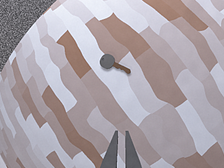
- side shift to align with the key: 1.8 centimeters to the left
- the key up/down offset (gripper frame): 4.5 centimeters up
